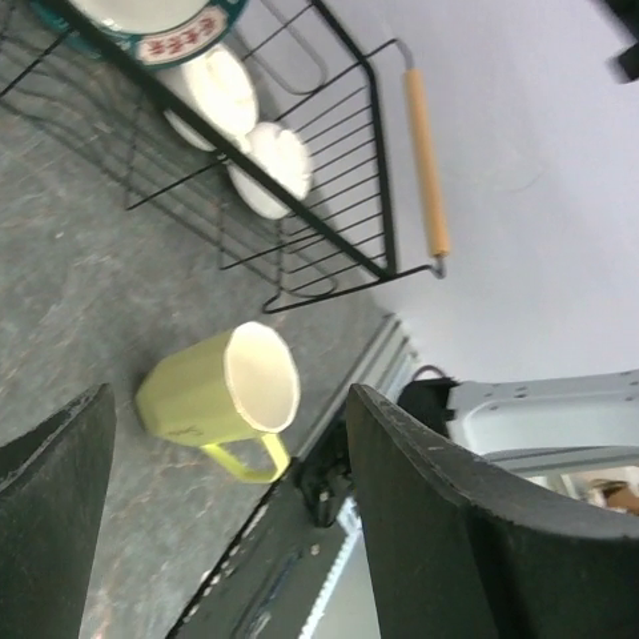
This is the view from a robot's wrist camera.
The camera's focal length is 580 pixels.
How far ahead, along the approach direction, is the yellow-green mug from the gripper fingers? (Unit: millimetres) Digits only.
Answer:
133
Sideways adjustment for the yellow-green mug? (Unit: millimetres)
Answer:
left by 10
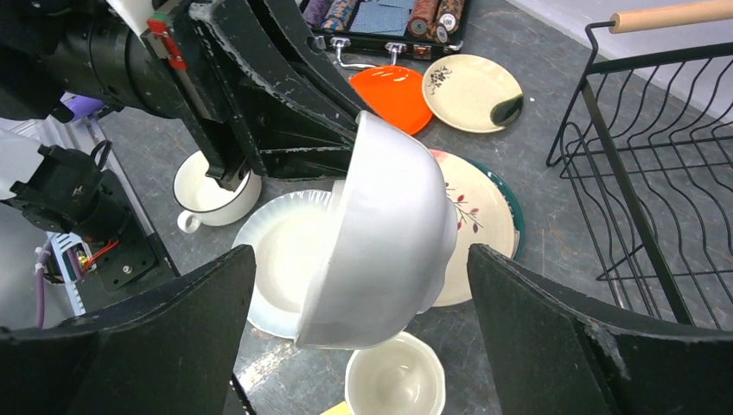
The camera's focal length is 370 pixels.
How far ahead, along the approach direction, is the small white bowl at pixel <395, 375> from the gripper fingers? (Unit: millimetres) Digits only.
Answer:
24
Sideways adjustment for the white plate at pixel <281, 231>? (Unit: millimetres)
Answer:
left by 105
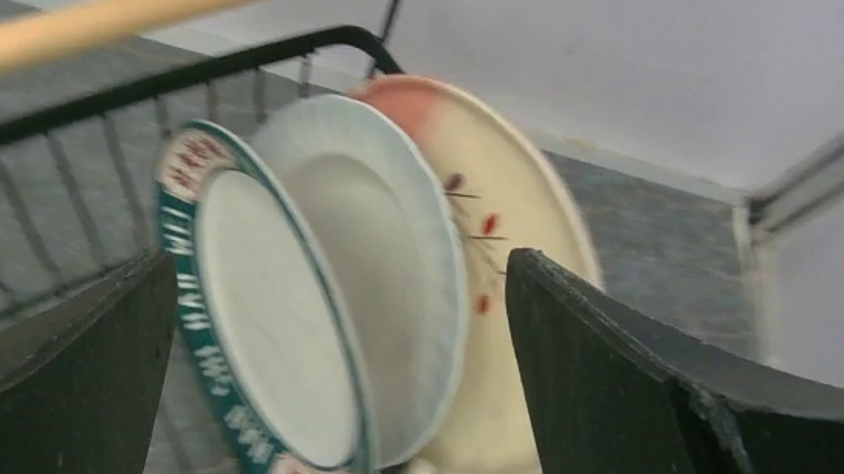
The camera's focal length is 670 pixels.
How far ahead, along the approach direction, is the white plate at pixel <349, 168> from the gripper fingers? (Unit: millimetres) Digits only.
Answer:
134
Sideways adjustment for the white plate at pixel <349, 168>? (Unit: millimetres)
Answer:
right by 2
